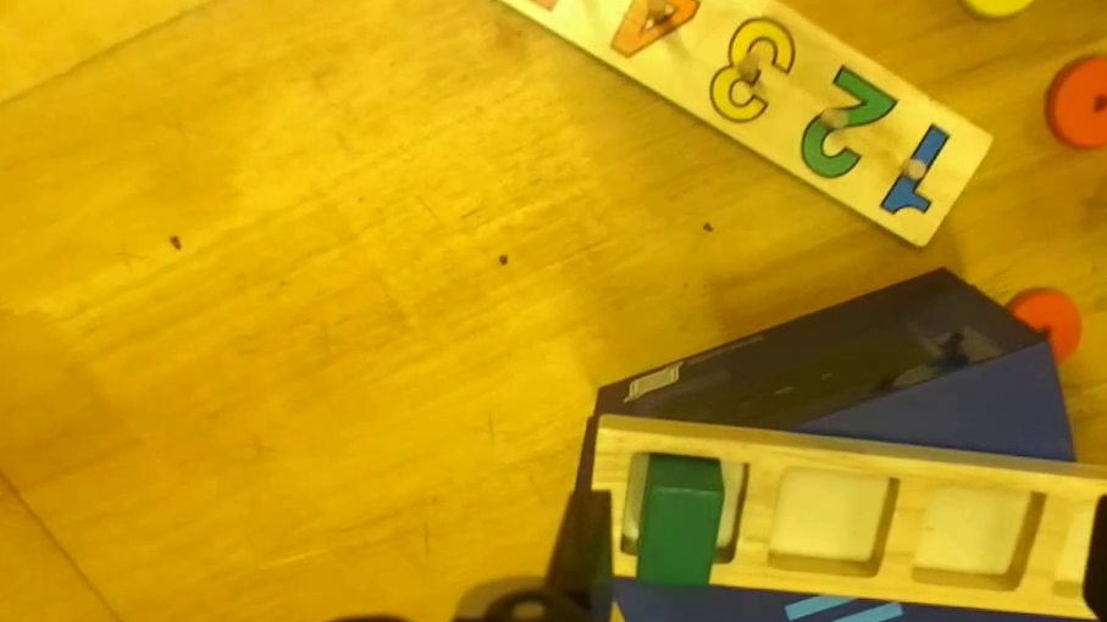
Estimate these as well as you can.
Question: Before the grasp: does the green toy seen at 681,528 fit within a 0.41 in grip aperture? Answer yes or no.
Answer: No.

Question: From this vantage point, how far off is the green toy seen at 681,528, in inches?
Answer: I'd estimate 11.1 in.

